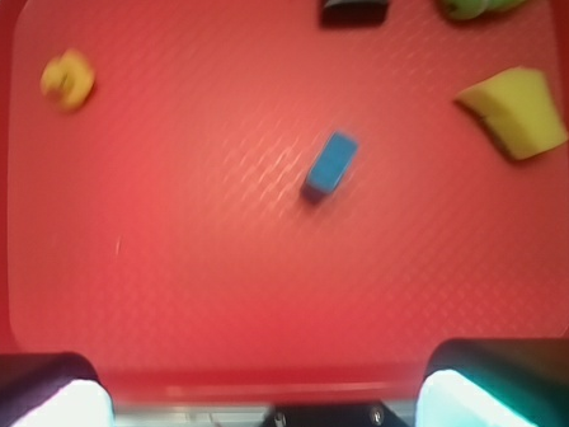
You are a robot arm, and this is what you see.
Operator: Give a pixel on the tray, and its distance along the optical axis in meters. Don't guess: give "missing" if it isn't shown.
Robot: (4, 299), 0.263m
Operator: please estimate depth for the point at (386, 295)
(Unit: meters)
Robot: Approx. 0.273m.
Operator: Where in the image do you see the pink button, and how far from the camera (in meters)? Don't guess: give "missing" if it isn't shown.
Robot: missing
